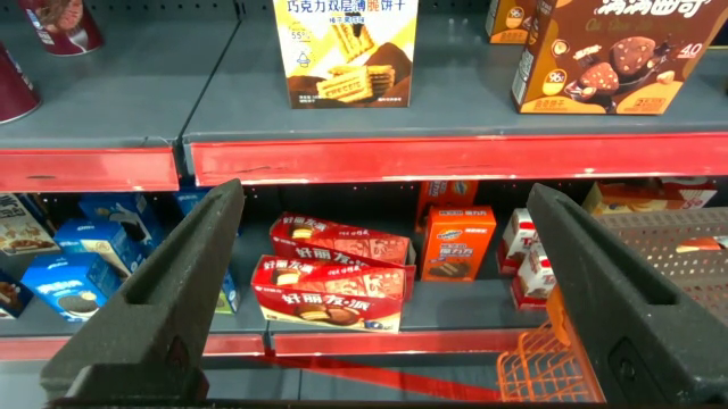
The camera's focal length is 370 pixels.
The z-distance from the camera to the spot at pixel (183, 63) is 17 inches.
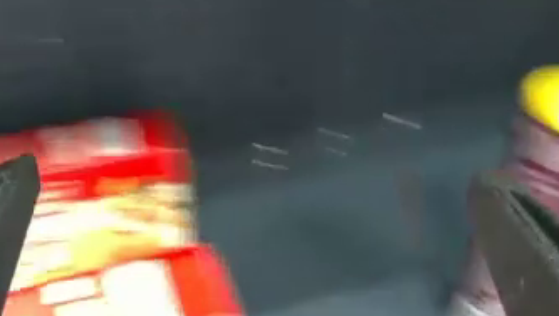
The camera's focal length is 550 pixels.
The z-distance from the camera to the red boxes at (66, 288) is 11 inches.
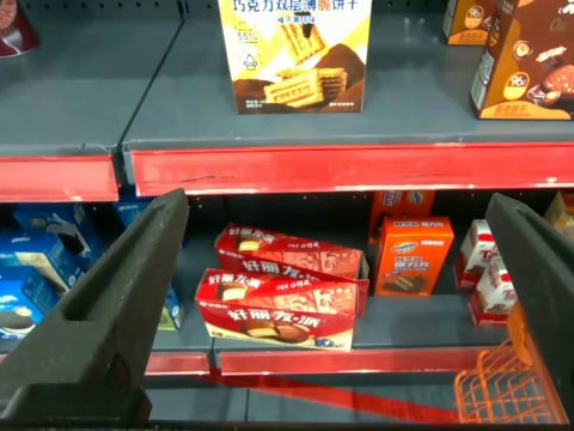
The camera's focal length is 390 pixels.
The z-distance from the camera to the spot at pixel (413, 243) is 25 inches.
